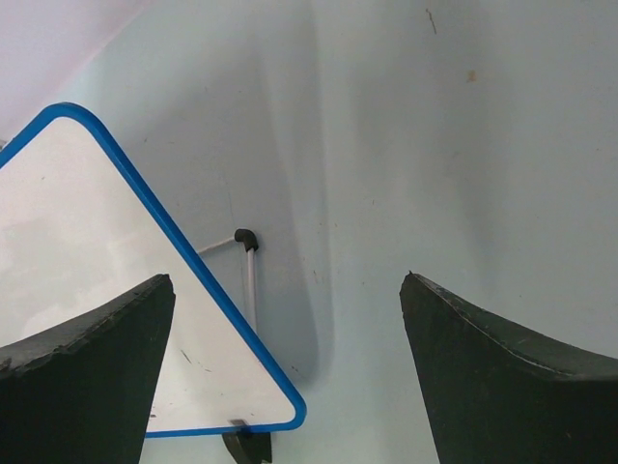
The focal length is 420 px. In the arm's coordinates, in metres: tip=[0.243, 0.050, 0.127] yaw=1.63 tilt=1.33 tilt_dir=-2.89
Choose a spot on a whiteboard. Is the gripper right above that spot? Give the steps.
Whiteboard: at (54, 234)
Going straight down, the gripper lands at: (412, 323)
Offset right in the image ≈ -0.136 m
Offset up in the image ≈ 0.042 m
Image right, in the arm's axes = (cos(yaw), sin(yaw)) = (cos(1.63), sin(1.63)) = (-0.059, 0.998)
Image up, in the arm's axes = (-sin(yaw), cos(yaw)) = (-0.998, -0.059)
Move = offset right × image right + offset up × image up = -0.136 × (-0.059, 0.998) + 0.042 × (-0.998, -0.059) = (-0.034, -0.138) m
Target = tip + move = (0.243, 0.050) + (-0.034, -0.138) = (0.209, -0.088) m
Distance to move = √((-0.034)² + (-0.138)²) = 0.142 m
Lined up (within 0.02 m)? 0.142 ≥ 0.02, so no
